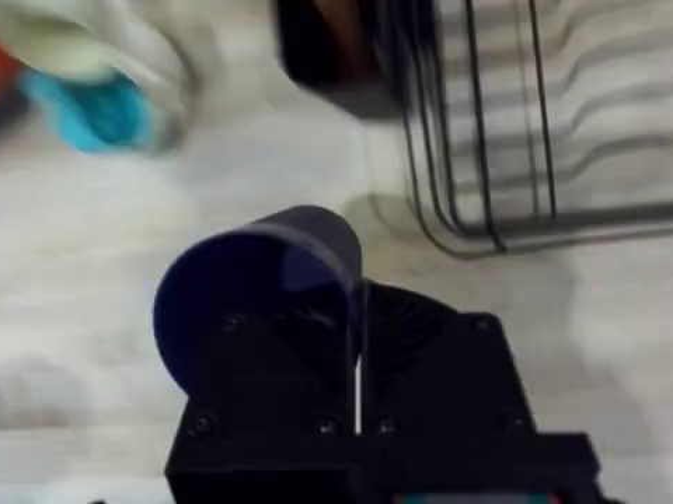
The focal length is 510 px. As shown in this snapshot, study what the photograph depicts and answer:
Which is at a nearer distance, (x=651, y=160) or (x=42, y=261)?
(x=651, y=160)

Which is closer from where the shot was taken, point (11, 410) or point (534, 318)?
point (534, 318)

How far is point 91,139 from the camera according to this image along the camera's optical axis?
33.8 centimetres

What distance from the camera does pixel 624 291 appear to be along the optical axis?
34.5cm

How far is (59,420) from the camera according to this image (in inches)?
17.76

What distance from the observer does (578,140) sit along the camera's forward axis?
0.346 metres

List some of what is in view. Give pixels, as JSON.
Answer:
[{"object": "dark purple cup", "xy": [253, 286]}]

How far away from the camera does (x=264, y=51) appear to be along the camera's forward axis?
394 millimetres

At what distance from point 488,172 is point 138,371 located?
0.322 metres

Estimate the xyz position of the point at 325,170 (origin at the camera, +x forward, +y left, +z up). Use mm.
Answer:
(388, 8, 62)

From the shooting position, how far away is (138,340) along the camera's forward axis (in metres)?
0.431

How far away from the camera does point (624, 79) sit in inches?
13.28

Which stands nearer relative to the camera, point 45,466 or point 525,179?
point 525,179

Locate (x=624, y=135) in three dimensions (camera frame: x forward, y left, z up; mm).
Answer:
(340, -195, 79)

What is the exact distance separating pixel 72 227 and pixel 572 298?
402 millimetres

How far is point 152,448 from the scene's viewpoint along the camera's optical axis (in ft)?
1.416

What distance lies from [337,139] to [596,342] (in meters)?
0.235

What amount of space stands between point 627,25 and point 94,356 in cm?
47.7
